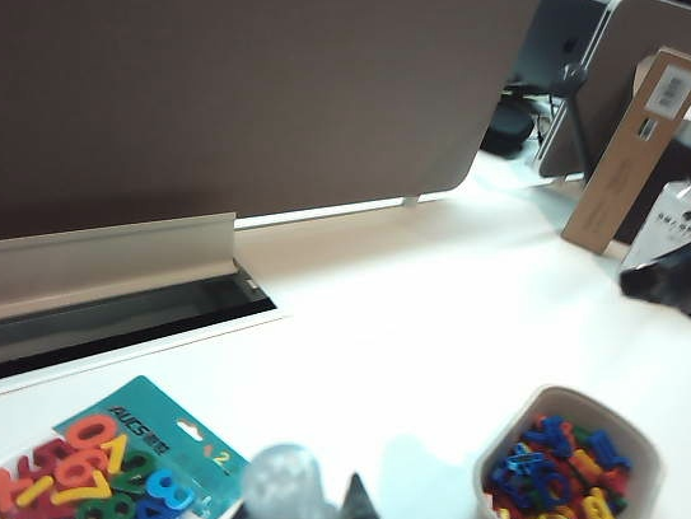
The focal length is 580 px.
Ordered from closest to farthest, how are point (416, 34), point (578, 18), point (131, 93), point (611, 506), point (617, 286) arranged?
1. point (611, 506)
2. point (131, 93)
3. point (416, 34)
4. point (617, 286)
5. point (578, 18)

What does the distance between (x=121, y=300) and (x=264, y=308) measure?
0.424 feet

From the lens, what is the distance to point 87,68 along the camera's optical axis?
0.466m

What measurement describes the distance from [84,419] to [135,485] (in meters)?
0.065

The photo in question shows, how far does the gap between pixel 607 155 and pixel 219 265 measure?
57.1cm

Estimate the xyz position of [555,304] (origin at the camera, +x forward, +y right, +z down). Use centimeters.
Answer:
(71.7, 26.4, 5.7)

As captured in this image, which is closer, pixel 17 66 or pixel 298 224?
pixel 17 66

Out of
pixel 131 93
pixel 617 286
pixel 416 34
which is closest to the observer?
pixel 131 93

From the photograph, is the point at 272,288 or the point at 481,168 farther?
the point at 481,168

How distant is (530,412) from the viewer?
0.474 metres

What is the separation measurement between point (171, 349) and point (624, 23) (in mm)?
797

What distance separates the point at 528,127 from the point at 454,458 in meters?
0.900

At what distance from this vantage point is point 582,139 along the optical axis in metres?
0.874

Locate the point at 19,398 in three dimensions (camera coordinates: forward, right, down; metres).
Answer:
(0.424, -0.233, 0.100)

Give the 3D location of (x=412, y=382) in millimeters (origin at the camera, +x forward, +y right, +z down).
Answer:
(533, 63, 114)

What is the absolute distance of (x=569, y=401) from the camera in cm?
50.1

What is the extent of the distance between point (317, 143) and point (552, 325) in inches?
13.70

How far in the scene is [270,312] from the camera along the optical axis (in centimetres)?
57.1

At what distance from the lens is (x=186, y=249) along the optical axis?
586 millimetres

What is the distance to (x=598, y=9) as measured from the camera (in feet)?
3.920

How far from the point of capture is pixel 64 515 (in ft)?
1.139

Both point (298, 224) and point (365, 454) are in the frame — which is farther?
point (298, 224)

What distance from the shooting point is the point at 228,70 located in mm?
538
